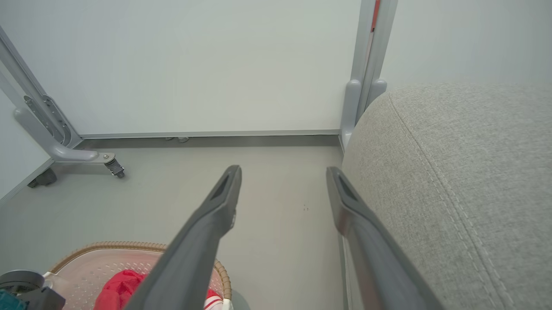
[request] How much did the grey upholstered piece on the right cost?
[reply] The photo doesn't show what it cost, so I can't tell.
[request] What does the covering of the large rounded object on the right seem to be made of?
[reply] It seems to be a woven grey fabric.
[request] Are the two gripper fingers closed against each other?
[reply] No, they're apart.
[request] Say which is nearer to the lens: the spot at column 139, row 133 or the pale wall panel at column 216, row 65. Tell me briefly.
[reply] Looks like the pale wall panel at column 216, row 65.
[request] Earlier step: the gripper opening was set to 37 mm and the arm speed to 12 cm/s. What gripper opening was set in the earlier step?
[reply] 37 mm
